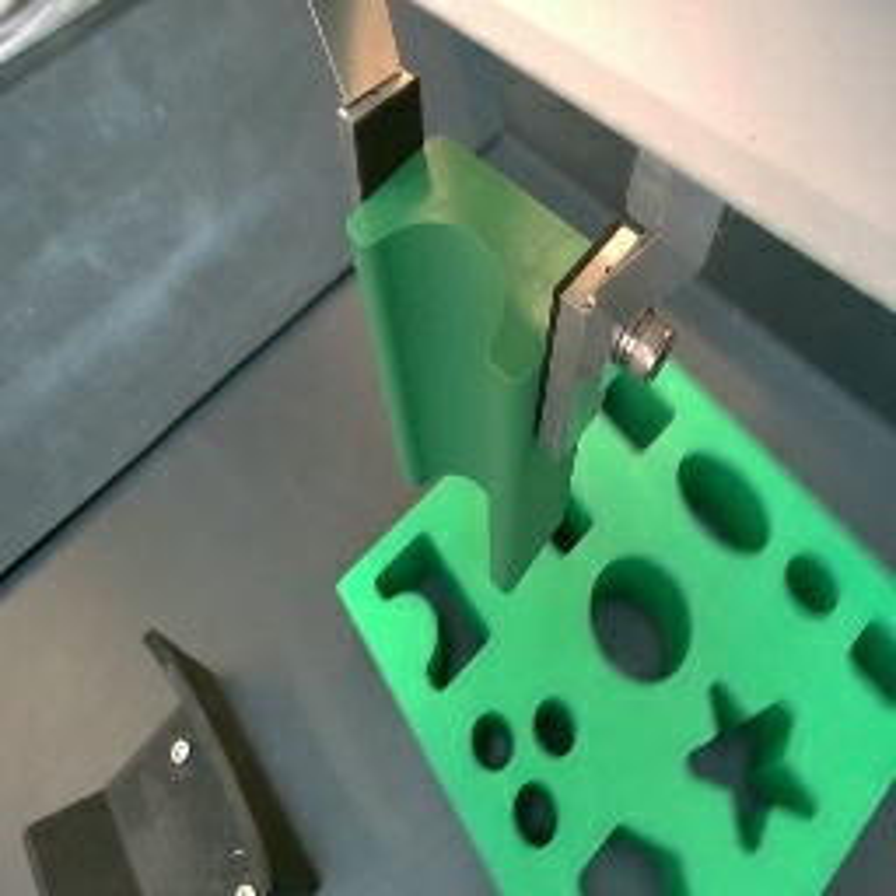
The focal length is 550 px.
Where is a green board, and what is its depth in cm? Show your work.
Pixel: (575, 715)
Edge pixels: (448, 794), (860, 550)
Size in pixels = √((860 − 448)² + (794 − 550)²) = 479 px
Real size ≈ 23.4 cm
Distance = focal length × real size ÷ size in pixels = 550 × 23.4 ÷ 479 = 26.9 cm
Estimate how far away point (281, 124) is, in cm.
44.3
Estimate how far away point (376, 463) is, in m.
0.393
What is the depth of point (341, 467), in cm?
39.5
